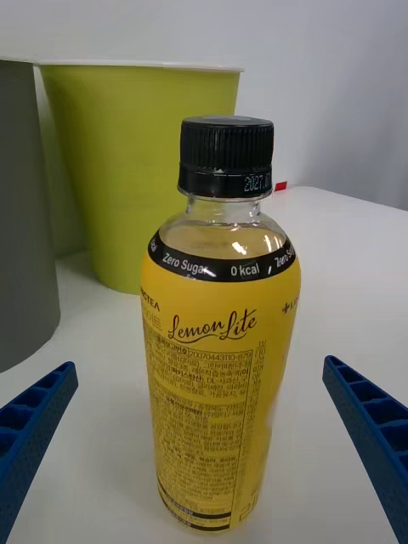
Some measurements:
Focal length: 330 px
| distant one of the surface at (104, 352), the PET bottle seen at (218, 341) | the surface at (104, 352) |
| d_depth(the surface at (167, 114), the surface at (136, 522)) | 9.7 cm |
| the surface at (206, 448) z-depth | 13.9 cm |
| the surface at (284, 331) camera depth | 12.0 cm |
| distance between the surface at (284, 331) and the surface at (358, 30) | 84.5 cm |
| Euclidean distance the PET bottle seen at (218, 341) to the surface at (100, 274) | 31.7 cm |
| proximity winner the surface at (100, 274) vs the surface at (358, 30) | the surface at (100, 274) |
